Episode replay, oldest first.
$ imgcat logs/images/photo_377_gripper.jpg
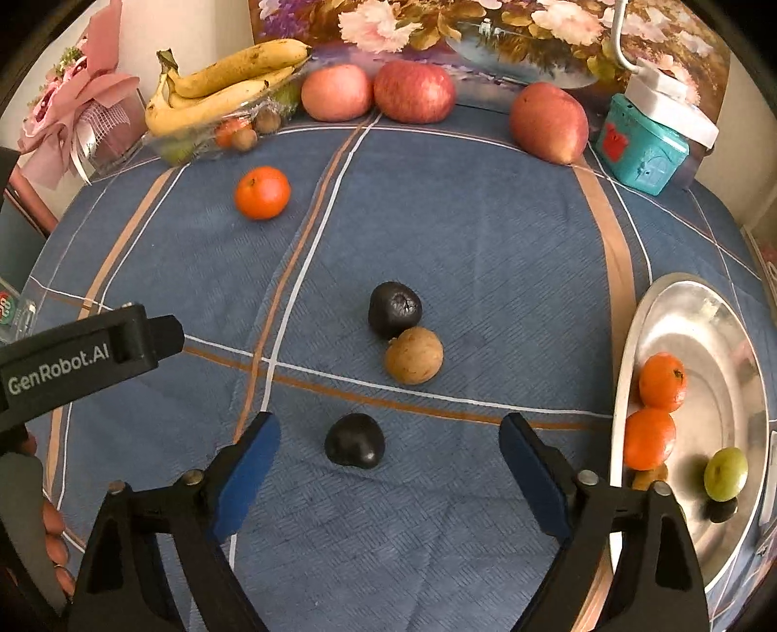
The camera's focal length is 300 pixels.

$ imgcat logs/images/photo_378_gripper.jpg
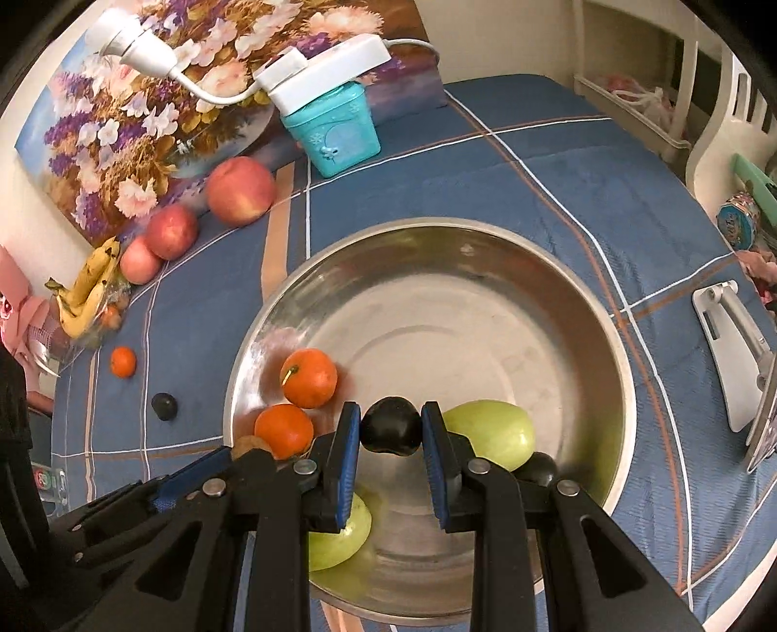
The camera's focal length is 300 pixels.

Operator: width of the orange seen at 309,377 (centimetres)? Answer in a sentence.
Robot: The real-world width of the orange seen at 309,377 is close to 3.4 cm.
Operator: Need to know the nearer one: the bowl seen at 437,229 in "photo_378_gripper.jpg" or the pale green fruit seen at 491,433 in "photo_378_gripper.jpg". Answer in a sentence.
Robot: Of the bowl seen at 437,229 in "photo_378_gripper.jpg" and the pale green fruit seen at 491,433 in "photo_378_gripper.jpg", nearest the camera position is the pale green fruit.
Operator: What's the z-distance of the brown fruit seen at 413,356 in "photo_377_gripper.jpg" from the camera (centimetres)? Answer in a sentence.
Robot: Along the camera's viewing axis, the brown fruit seen at 413,356 in "photo_377_gripper.jpg" is 12.4 cm out.
